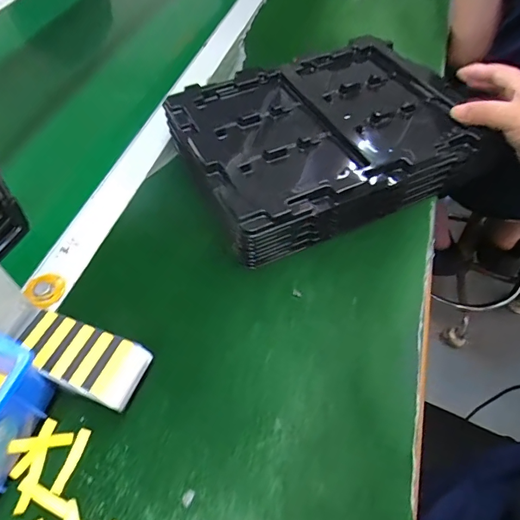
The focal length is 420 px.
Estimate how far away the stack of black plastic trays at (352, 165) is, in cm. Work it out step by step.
Edge pixels: (205, 189), (468, 90)
Physical span: about 28.0 cm
Apparent span = sqrt((468 - 205)^2 + (189 - 90)^2) = 281 px
Depth = focal length * physical span / apparent span = 420 * 28.0 / 281 = 41.9 cm
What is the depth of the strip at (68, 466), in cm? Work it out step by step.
Edge pixels: (87, 428), (55, 494)
Physical span: about 4.8 cm
Apparent span = sqrt((87 - 55)^2 + (494 - 428)^2) = 73 px
Depth = focal length * physical span / apparent span = 420 * 4.8 / 73 = 27.6 cm
